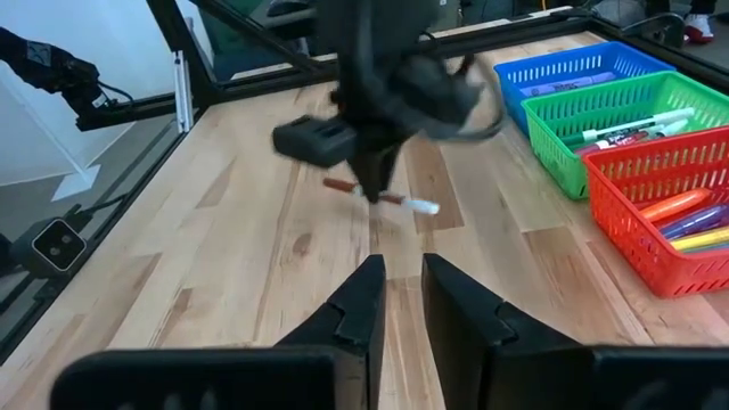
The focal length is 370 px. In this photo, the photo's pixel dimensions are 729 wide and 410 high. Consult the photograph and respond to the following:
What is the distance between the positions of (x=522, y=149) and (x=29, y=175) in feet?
11.126

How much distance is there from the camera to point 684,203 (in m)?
0.290

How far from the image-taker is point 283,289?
1.044ft

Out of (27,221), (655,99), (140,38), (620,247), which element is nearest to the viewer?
(620,247)

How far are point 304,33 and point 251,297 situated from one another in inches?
33.05

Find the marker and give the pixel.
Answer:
(420, 206)

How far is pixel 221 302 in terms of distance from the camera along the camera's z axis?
32.0 cm

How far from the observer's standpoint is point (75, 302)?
353mm

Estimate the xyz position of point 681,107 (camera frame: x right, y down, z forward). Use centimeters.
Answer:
(29.8, -9.6, 35.4)

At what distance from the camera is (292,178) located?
455 millimetres

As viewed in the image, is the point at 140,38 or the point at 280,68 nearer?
the point at 280,68

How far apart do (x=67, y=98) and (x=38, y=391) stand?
24.86 inches

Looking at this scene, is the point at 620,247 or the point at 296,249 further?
the point at 296,249

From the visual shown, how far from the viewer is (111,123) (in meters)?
0.749

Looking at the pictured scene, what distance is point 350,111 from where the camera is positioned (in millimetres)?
282

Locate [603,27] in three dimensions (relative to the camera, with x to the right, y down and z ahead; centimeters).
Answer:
(39.3, -30.5, 62.5)

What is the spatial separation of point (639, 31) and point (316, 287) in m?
0.608

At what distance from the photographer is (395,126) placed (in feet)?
0.952
